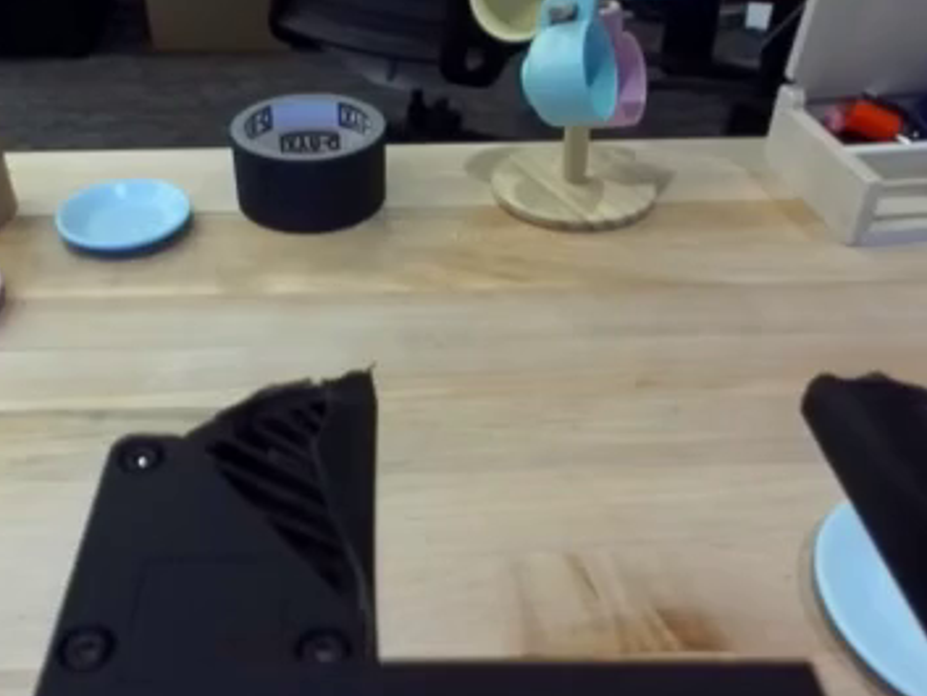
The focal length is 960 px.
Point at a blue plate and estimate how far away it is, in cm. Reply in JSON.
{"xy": [124, 214], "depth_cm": 58.6}
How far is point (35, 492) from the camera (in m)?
0.405
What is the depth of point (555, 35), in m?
0.509
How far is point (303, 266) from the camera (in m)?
0.544
